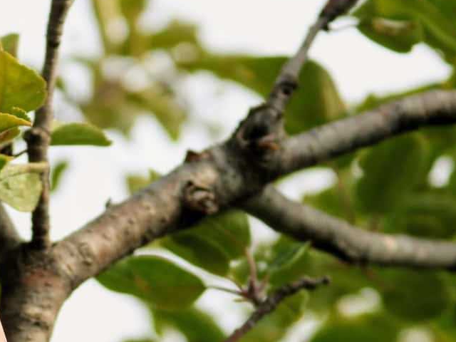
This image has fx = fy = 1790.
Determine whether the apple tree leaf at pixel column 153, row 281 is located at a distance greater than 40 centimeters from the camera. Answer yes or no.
yes
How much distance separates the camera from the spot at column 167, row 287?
around 76.8 centimeters
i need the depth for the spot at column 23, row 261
around 67.0 centimeters
